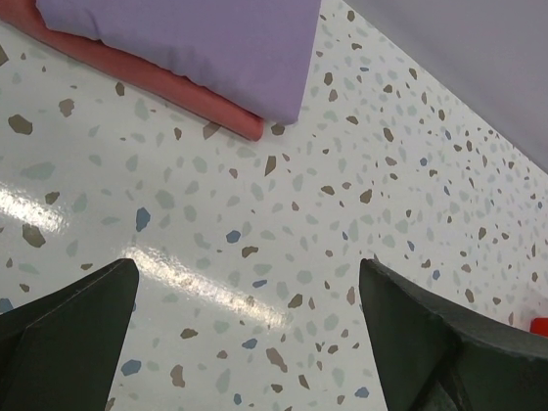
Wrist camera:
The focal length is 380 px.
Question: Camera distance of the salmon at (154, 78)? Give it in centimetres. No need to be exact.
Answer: Around 34 cm.

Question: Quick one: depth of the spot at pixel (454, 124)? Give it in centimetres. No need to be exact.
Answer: That's 60 cm.

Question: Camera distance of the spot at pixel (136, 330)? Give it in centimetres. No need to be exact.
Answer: It's 32 cm away.

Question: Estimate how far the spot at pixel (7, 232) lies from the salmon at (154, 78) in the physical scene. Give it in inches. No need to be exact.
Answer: I'd say 7 in.

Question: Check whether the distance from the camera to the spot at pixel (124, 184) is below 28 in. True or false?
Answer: True.

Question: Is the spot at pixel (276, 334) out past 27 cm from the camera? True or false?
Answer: True.

